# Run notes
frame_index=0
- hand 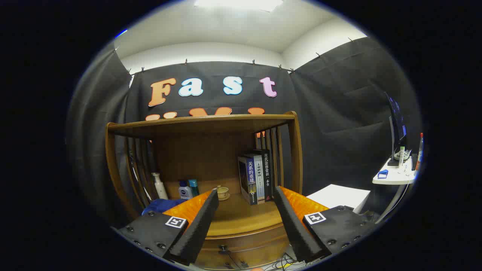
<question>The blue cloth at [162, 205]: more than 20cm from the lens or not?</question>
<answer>yes</answer>
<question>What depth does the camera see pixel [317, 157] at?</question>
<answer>126.3cm</answer>
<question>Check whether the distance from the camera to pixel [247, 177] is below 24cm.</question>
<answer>no</answer>
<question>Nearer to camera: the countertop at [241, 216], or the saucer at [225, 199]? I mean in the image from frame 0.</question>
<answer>the countertop</answer>
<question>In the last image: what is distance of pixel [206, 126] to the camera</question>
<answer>41.1cm</answer>
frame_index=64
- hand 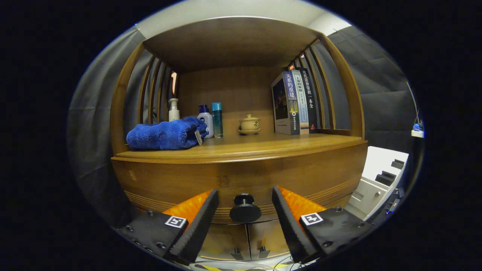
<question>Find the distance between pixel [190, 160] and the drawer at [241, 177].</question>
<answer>8.3cm</answer>
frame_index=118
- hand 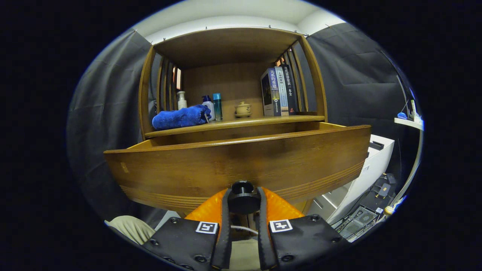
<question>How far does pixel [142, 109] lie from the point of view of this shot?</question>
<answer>28.3cm</answer>
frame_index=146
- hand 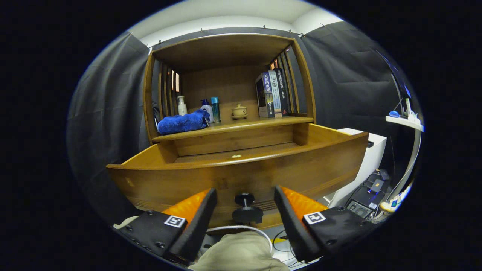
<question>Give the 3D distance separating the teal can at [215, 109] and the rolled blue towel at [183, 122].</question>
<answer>30.5cm</answer>
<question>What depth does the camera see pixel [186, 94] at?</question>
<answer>70.0cm</answer>
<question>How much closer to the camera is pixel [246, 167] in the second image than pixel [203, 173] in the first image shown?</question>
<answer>47.0cm</answer>
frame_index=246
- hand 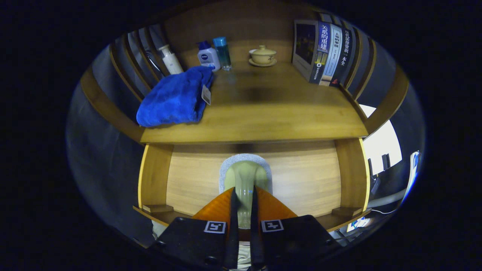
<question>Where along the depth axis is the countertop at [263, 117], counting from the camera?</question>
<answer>23.2cm</answer>
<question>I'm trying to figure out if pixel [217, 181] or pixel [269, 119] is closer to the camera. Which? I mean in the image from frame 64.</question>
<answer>pixel [217, 181]</answer>
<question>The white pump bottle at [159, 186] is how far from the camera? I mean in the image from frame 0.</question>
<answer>47.9cm</answer>
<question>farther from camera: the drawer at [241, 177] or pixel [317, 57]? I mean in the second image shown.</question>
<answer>pixel [317, 57]</answer>
